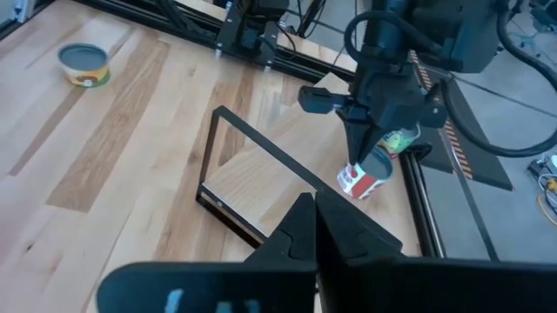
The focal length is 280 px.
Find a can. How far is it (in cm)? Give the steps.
Position in the image: (83, 59)
Endpoints: (82, 43), (85, 86)
Size in pixels = √((85 − 82)² + (86 − 43)²) = 43 px
Real size ≈ 7.0 cm
Distance = focal length × real size / size in pixels = 280 × 7.0 / 43 = 45.6 cm
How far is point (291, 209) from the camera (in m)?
0.09
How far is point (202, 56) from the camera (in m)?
0.57
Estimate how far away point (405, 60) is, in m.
0.31
